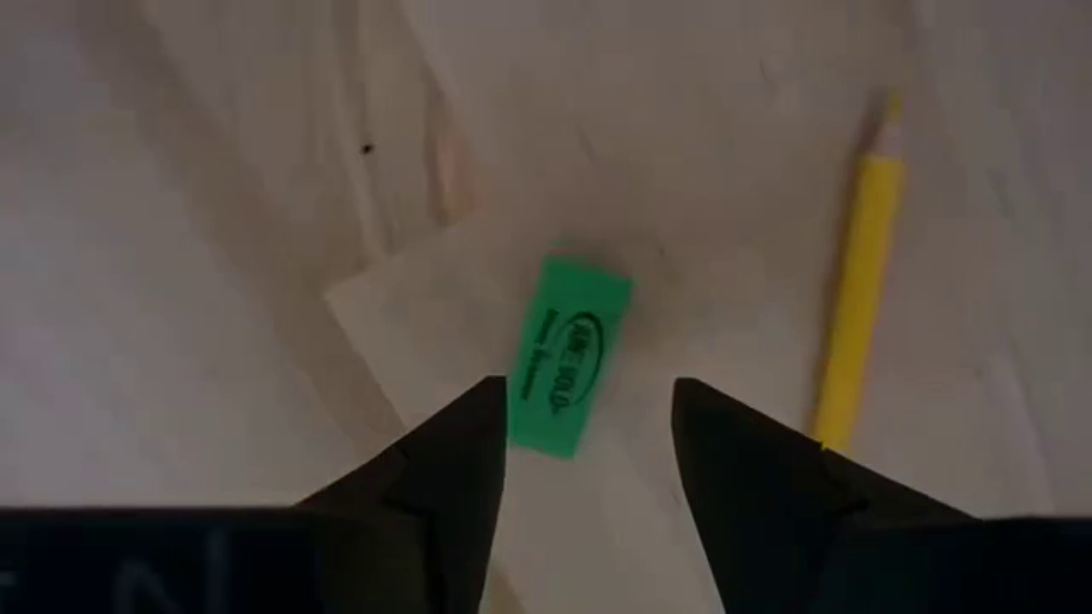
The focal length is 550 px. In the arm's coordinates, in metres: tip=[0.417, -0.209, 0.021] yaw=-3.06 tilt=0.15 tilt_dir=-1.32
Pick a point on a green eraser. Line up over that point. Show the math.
Green eraser: at (572, 357)
Where the gripper would land: (596, 380)
Error right in the image ~ -0.006 m
Error up in the image ~ 0.005 m
Image right, in the arm's axes = (cos(yaw), sin(yaw)) = (cos(-3.06), sin(-3.06)) = (-0.997, -0.082)
Image up, in the arm's axes = (-sin(yaw), cos(yaw)) = (0.082, -0.997)
Move = error right * image right + error up * image up = -0.006 * (-0.997, -0.082) + 0.005 * (0.082, -0.997) = (0.006, -0.004) m
Goal = tip + move = (0.417, -0.209) + (0.006, -0.004) = (0.423, -0.213) m
Distance to move = sqrt(0.006**2 + (-0.004)**2) = 0.007 m
Lined up to begin with (within 0.02 m)? 0.007 < 0.02, so yes
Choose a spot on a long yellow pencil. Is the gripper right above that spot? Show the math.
Long yellow pencil: at (857, 282)
Where the gripper would land: (596, 380)
Error right in the image ~ 0.058 m
Error up in the image ~ 0.022 m
Image right, in the arm's axes = (cos(yaw), sin(yaw)) = (cos(-3.06), sin(-3.06)) = (-0.997, -0.082)
Image up, in the arm's axes = (-sin(yaw), cos(yaw)) = (0.082, -0.997)
Move = error right * image right + error up * image up = 0.058 * (-0.997, -0.082) + 0.022 * (0.082, -0.997) = (-0.056, -0.027) m
Goal = tip + move = (0.417, -0.209) + (-0.056, -0.027) = (0.361, -0.236) m
Distance to move = sqrt((-0.056)**2 + (-0.027)**2) = 0.062 m
Lined up (within 0.02 m)? 0.062 >= 0.02, so no
